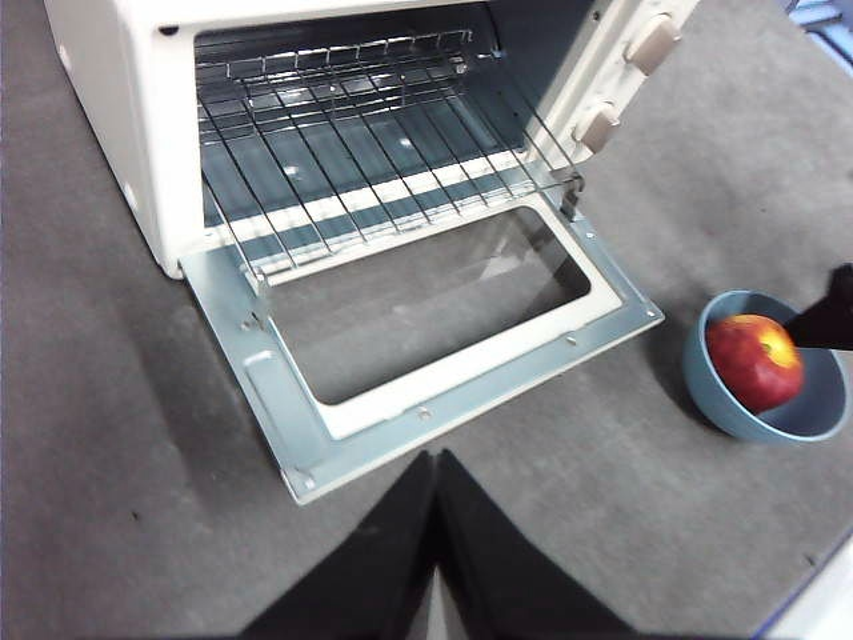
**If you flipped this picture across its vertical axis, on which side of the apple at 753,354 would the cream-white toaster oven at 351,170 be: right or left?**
Right.

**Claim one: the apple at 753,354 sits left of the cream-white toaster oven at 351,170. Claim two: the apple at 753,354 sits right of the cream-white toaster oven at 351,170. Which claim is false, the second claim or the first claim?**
The first claim.

